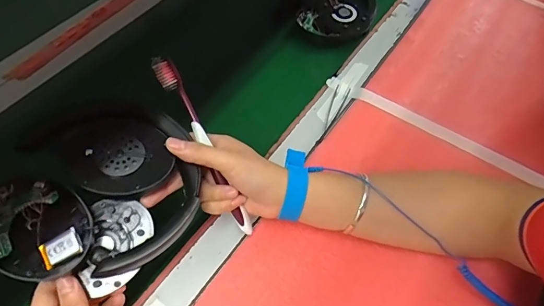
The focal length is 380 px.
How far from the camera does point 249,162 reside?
34.4 centimetres

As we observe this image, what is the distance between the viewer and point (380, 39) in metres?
0.57

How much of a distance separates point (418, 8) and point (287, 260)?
0.45 meters

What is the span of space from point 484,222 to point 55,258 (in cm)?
36.4

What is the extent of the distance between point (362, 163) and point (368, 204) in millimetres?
107

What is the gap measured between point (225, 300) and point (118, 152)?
6.54 inches

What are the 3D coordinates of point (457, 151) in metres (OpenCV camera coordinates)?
(0.222, -0.002, 0.460)

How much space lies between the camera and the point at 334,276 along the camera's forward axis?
37.5 cm

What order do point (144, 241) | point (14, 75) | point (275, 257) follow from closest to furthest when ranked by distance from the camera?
point (144, 241) < point (275, 257) < point (14, 75)

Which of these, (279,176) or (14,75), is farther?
(14,75)

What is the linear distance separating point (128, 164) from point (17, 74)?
30.2 centimetres

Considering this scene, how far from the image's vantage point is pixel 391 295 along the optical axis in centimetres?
37.0

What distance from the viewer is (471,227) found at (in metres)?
0.36

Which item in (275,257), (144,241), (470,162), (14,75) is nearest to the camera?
(144,241)

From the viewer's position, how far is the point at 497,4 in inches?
23.11

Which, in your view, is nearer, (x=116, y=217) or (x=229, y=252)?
(x=116, y=217)

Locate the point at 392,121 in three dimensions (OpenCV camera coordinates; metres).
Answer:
(0.151, -0.039, 0.481)

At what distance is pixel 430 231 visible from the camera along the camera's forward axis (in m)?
0.38

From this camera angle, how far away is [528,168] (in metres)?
0.44

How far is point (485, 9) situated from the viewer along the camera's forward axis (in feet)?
1.89

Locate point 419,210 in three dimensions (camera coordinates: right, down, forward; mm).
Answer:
(145, 57, 377)

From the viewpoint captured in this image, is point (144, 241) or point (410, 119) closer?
point (144, 241)

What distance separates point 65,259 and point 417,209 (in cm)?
31.3
